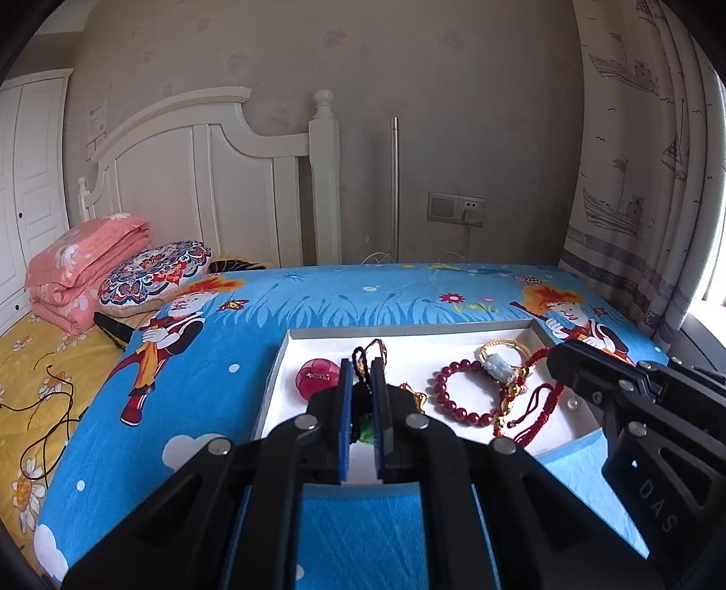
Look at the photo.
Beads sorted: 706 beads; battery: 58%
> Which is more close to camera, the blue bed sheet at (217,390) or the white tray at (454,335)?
The blue bed sheet
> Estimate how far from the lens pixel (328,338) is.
0.297 meters
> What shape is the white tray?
Rectangular
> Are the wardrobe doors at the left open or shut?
The wardrobe doors are shut.
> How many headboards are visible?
One
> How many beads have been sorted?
706 beads
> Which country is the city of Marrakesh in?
Marrakesh is in Morocco.
